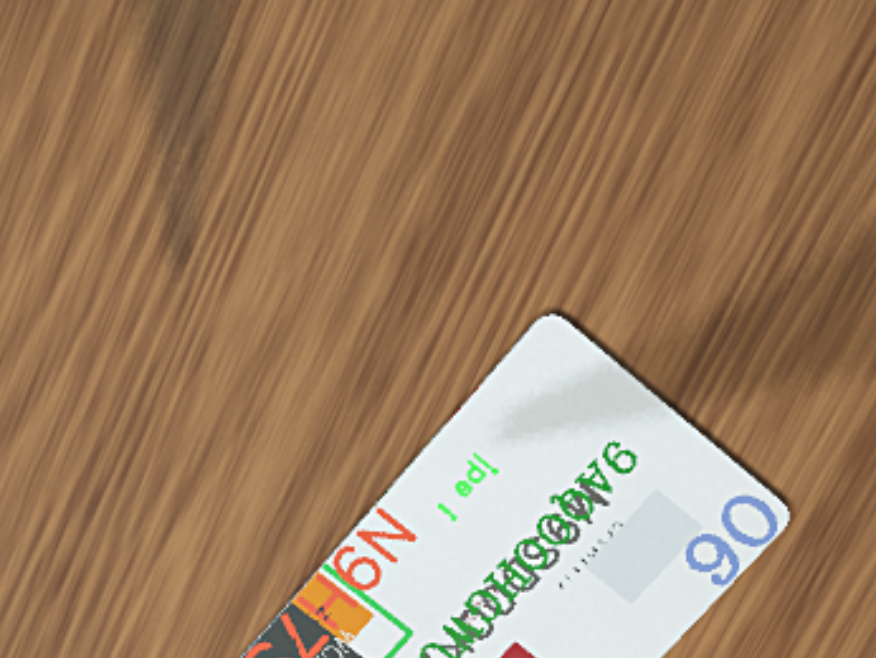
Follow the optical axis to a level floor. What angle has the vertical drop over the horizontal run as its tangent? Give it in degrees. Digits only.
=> 78
